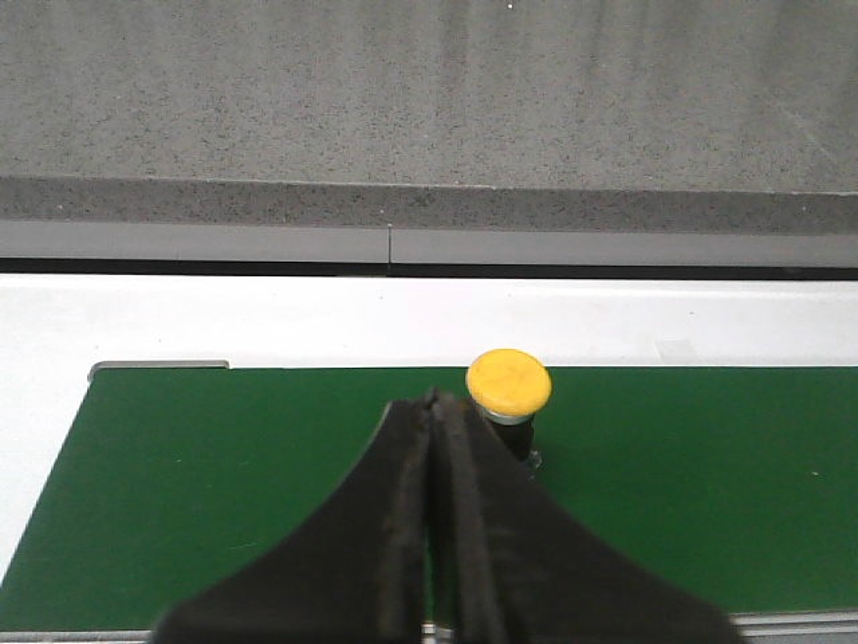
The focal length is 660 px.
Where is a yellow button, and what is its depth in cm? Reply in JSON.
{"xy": [507, 381], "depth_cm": 29.4}
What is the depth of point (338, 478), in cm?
33.7
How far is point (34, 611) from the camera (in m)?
0.281
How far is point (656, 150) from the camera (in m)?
0.560
